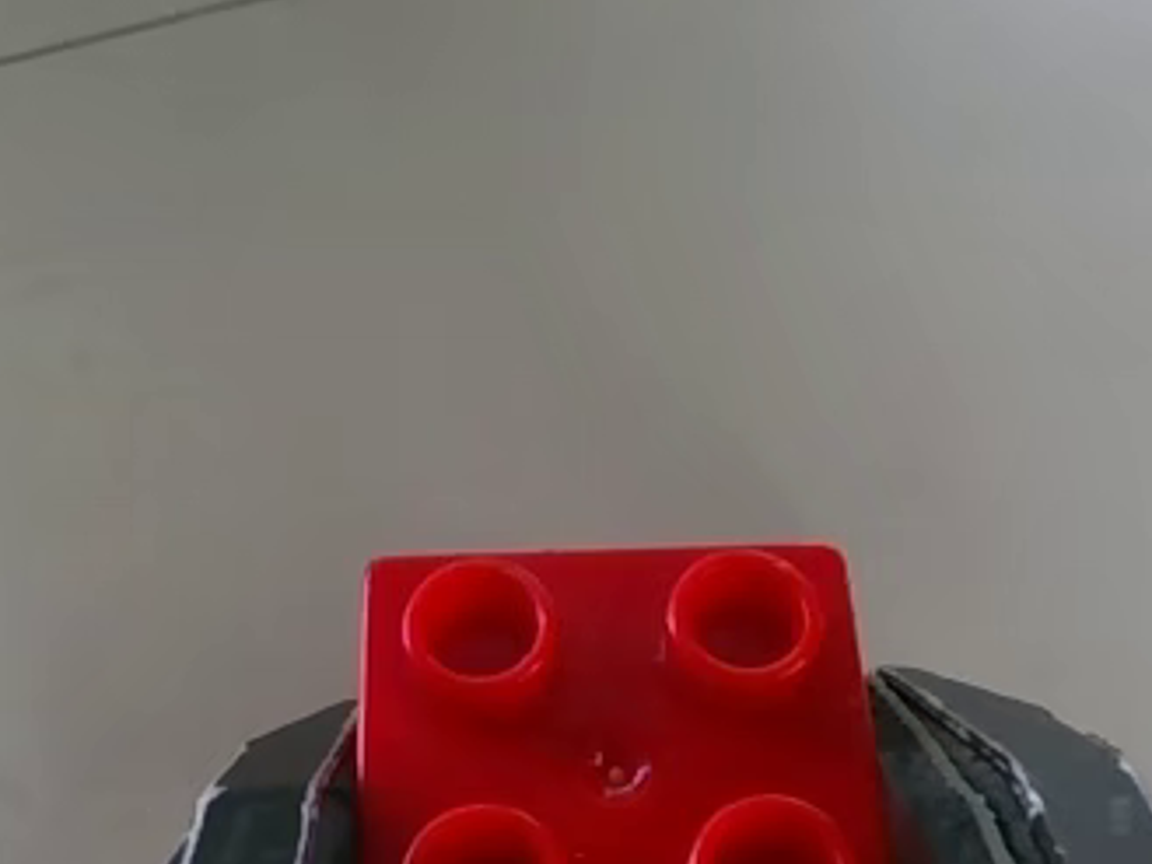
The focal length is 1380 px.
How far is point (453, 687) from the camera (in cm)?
8.1
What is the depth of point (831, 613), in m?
0.09
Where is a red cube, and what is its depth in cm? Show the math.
Position in the image: (618, 816)
Endpoints: (362, 852), (887, 826)
Span in the image = sqrt((887 - 362)^2 + (852 - 826)^2) = 526 px
Actual span ≈ 3.0 cm
Distance from the camera = focal length * actual span / span in the image = 1380 * 3.0 / 526 = 7.9 cm
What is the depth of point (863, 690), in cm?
8.3
